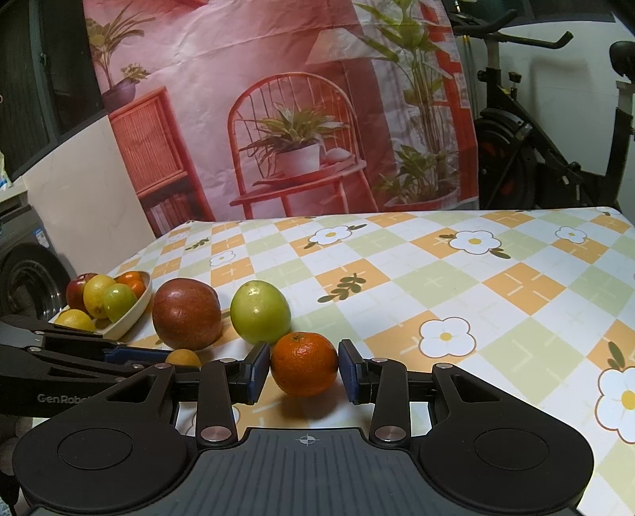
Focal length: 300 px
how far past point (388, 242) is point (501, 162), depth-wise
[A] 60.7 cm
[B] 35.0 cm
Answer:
[A]
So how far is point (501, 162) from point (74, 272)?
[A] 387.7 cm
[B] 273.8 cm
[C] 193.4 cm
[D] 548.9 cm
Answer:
[C]
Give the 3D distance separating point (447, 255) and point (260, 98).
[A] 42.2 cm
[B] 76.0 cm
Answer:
[B]
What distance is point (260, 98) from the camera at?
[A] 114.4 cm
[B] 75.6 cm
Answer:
[B]
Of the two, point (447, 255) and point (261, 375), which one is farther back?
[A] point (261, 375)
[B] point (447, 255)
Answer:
[B]
